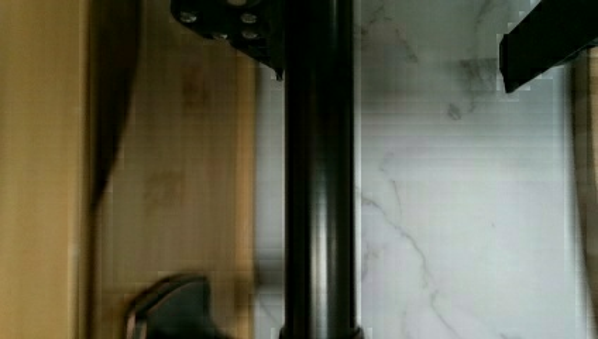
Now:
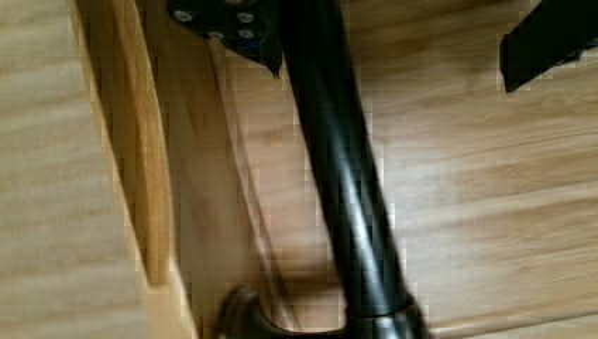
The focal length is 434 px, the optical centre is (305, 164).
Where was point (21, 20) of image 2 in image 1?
out of view
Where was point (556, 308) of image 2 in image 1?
out of view
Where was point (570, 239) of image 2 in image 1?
out of view
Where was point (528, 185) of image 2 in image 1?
out of view
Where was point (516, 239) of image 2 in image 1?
out of view
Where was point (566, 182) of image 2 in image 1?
out of view
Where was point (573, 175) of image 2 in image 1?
out of view
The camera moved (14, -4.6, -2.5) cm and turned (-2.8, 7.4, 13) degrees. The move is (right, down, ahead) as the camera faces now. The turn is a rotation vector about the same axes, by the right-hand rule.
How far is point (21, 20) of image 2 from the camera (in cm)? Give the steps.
In image 1: out of view, so can't triangulate
Depth ~ 23.1 cm
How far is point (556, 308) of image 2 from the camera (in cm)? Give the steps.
In image 1: out of view, so can't triangulate
Depth ~ 21.0 cm
